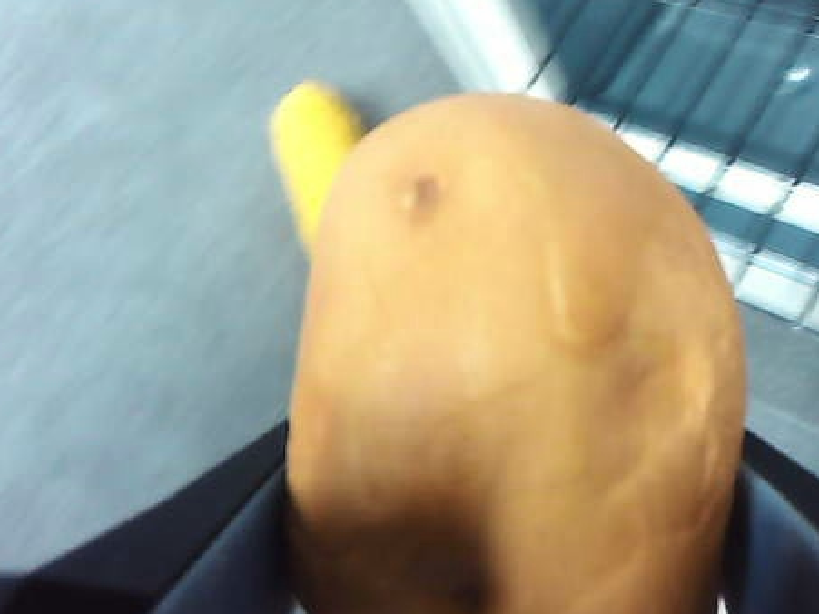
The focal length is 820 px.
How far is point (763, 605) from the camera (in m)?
0.106
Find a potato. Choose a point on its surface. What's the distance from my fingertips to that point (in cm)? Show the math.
Where the fingertips would meet: at (520, 425), depth ≈ 13.4 cm
Potato: at (516, 382), depth ≈ 8.4 cm
Ahead = object depth - fingertip depth = 8.4 - 13.4 = -5.0 cm
Right of the fingertips ≈ 0.0 cm
Down from the fingertips ≈ -1.4 cm
Distance = sqrt(ahead^2 + right^2 + down^2) = sqrt((-5.0)^2 + 0.0^2 + (-1.4)^2) = 5.2 cm
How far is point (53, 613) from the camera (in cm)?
6.3
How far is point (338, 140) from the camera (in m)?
0.404
